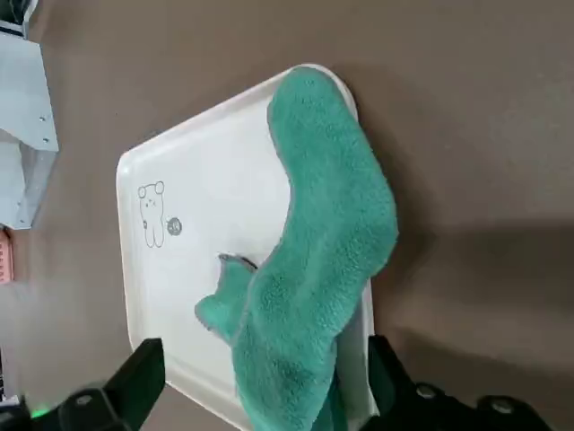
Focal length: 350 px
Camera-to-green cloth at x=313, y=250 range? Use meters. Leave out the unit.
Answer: 0.157
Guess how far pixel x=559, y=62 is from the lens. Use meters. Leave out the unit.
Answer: 0.115
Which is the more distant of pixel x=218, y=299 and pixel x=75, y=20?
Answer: pixel x=75, y=20
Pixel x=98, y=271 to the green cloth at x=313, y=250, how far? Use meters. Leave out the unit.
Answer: 0.432
